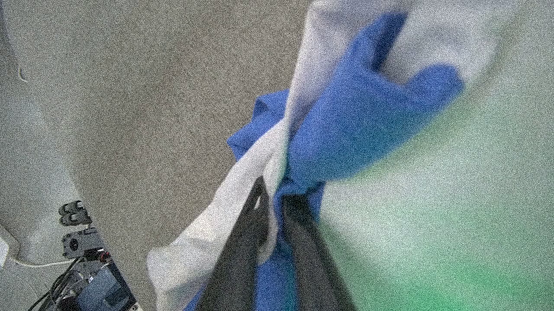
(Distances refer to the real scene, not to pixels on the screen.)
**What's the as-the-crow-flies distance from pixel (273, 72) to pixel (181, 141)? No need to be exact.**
roughly 8 centimeters

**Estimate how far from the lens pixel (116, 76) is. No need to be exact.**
roughly 16 centimeters

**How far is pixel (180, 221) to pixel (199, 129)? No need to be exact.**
roughly 6 centimeters

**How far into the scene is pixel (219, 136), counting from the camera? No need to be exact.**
roughly 14 centimeters

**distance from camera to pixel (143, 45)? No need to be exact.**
roughly 15 centimeters

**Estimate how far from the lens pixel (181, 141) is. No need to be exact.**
roughly 14 centimeters

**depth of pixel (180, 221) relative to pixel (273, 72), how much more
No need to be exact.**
roughly 2 centimeters

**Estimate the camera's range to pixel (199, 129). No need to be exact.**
roughly 14 centimeters

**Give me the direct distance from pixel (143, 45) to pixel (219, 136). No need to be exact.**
roughly 9 centimeters

